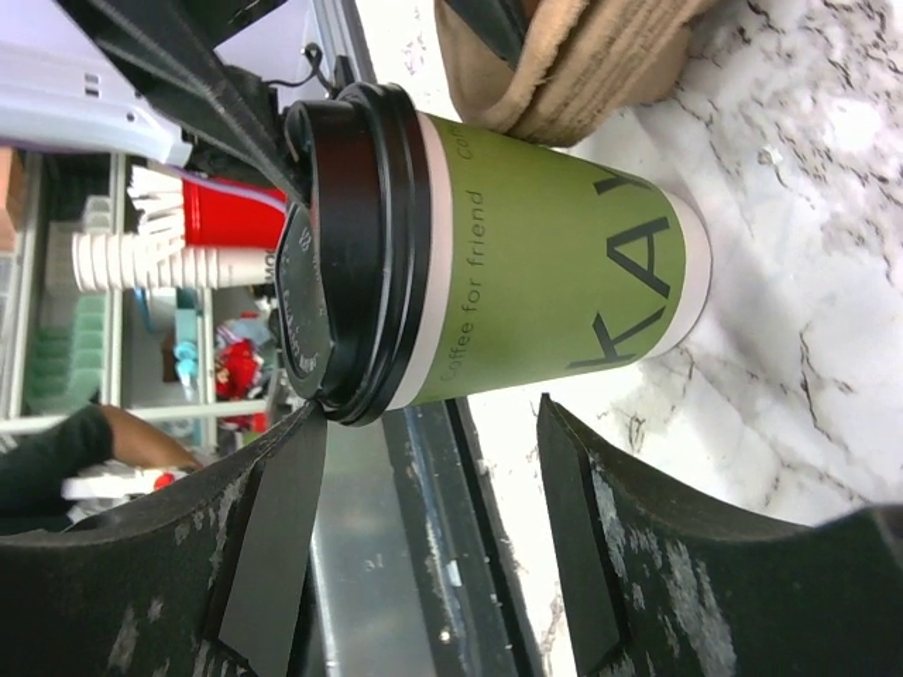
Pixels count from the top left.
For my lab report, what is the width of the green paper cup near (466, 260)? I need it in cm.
7.0 cm
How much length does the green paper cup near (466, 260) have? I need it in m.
0.119 m
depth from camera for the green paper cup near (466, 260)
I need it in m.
0.127 m
